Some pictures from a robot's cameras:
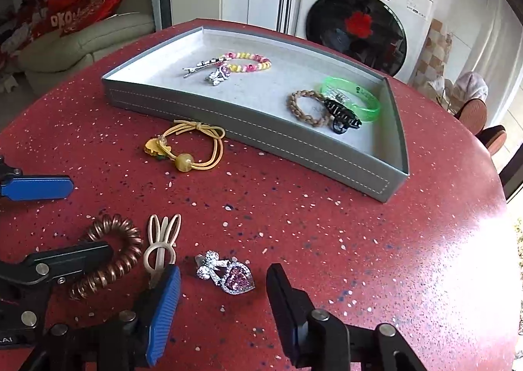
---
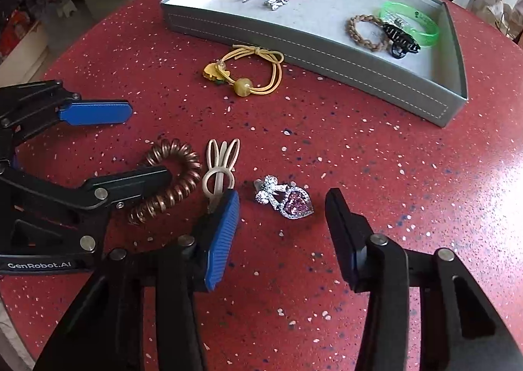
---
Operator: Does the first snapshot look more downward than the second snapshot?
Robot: No
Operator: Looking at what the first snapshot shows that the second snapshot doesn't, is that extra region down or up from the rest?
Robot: Up
